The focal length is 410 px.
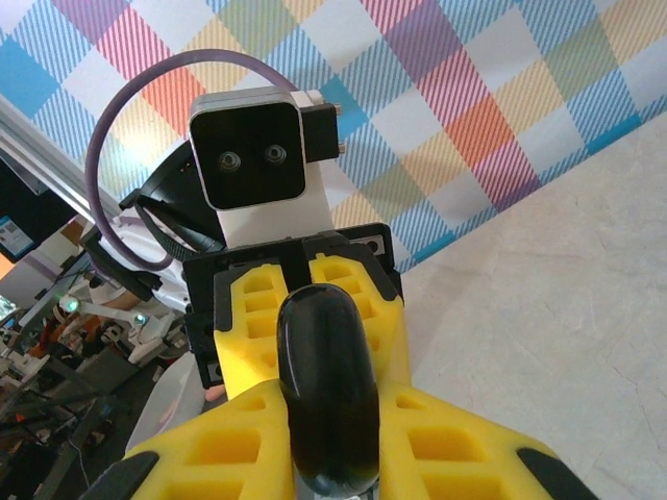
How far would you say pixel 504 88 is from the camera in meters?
0.642

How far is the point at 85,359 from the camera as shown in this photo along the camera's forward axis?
3.526 metres

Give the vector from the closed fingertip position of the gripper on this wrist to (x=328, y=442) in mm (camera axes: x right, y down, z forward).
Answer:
(-1, 2, -14)

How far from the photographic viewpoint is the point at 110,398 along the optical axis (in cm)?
339.7

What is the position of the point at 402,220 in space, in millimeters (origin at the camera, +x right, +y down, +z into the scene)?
(137, -58, 758)

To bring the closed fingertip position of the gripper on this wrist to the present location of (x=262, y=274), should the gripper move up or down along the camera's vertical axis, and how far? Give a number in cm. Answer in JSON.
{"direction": "up", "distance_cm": 2.7}

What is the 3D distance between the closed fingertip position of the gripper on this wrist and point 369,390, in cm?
1.5

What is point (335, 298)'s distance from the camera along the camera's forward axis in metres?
0.093

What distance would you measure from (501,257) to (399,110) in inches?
11.06

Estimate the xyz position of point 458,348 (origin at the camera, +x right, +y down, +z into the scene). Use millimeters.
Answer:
(171, 129, 541)

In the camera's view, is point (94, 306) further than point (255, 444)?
Yes

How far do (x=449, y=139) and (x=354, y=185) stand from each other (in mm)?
177

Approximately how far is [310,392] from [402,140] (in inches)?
25.68

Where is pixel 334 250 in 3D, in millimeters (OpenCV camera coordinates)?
(2, 0, 163)

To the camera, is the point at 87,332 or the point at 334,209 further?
the point at 87,332

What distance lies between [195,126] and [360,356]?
105mm

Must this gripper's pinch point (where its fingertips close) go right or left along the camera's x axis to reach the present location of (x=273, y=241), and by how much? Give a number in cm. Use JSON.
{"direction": "left", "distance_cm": 2.6}

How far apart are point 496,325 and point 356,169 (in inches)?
13.49

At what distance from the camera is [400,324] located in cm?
13.1

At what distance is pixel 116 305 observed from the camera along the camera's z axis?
46.04 inches

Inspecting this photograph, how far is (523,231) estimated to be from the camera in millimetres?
618

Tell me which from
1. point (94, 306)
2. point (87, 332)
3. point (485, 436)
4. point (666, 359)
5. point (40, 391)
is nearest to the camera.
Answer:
point (485, 436)

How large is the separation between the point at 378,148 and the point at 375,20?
19.1 cm

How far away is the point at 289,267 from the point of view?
0.176m

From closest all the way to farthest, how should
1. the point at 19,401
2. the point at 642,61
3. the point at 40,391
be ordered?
the point at 642,61
the point at 19,401
the point at 40,391

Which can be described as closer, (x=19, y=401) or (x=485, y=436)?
(x=485, y=436)

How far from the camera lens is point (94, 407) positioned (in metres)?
3.293
